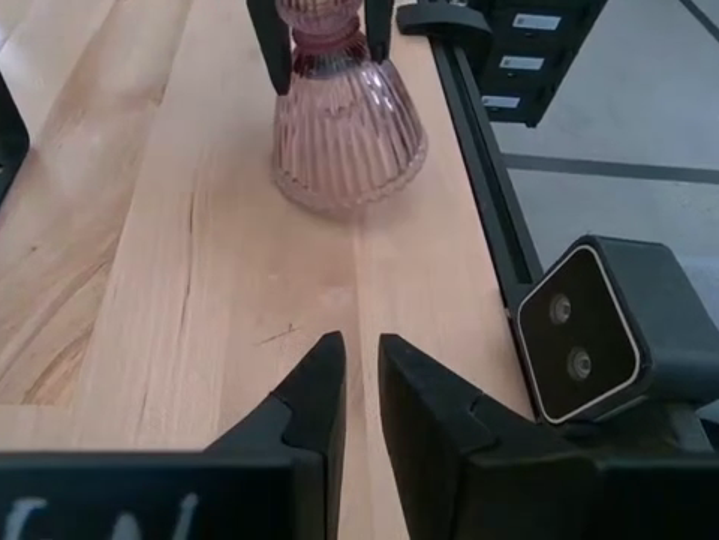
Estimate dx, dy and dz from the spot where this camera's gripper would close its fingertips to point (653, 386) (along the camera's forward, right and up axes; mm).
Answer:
(14, 71, -8)

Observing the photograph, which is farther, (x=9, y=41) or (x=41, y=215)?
(x=9, y=41)

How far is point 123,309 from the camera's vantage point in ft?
0.546

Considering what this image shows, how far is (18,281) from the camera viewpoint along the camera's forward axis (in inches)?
6.56

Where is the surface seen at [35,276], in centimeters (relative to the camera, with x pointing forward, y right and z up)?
(16.8, -12.0, -0.2)

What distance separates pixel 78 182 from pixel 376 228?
0.130 m

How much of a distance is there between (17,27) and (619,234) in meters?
1.514

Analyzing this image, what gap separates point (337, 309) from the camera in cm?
18.1

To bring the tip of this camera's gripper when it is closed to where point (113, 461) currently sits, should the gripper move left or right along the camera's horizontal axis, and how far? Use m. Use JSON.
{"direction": "left", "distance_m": 0.019}

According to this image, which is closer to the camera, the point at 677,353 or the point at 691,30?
the point at 677,353

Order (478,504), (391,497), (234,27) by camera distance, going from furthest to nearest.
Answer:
1. (234,27)
2. (391,497)
3. (478,504)

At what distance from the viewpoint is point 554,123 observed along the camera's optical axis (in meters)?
1.744

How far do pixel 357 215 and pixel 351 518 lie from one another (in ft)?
0.392

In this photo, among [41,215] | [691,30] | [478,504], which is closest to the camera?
[478,504]

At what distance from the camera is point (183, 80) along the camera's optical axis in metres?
0.252

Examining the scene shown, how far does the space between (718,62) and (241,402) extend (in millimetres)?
2741

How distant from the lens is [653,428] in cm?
13.5

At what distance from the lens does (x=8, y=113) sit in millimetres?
193

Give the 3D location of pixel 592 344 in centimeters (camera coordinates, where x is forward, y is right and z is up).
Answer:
(14.0, 6.4, -2.1)

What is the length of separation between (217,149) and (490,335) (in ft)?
0.479

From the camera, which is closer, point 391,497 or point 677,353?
point 677,353

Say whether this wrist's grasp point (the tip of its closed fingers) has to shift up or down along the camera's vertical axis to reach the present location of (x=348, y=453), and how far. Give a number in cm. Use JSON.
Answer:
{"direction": "down", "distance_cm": 3.7}

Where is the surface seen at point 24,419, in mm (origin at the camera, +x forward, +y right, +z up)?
(139, -103, -46)

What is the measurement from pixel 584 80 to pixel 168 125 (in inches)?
81.93

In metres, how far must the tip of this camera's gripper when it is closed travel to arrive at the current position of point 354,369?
0.060

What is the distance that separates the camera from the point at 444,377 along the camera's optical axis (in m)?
0.082

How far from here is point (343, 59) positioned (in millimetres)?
169
